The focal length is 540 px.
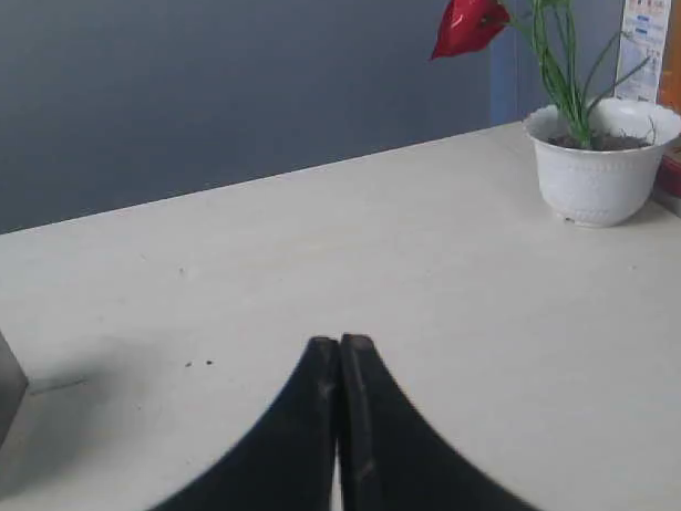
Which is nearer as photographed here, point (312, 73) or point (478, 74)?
point (312, 73)

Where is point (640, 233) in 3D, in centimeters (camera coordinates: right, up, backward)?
(26.2, 1.9, -48.0)

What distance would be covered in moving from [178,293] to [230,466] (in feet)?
1.49

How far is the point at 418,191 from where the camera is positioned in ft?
1.99

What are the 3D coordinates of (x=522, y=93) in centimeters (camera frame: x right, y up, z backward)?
(34.9, 31.2, -104.1)

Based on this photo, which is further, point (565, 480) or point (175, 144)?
point (175, 144)

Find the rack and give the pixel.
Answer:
(2, 398)

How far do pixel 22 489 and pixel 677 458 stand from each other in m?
0.38

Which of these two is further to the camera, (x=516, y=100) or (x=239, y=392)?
(x=516, y=100)

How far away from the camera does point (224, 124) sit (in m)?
0.96

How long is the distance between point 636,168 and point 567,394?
0.22 meters

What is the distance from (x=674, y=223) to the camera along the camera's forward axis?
1.593ft

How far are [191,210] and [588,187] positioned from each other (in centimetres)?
42.8

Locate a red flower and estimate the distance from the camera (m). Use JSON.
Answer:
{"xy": [471, 20], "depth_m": 0.673}

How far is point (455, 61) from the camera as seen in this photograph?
3.294ft

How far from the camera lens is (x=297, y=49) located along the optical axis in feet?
3.02

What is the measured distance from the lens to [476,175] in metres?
0.62

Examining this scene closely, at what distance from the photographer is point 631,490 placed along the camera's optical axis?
29.3cm

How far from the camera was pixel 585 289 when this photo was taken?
42.9 centimetres
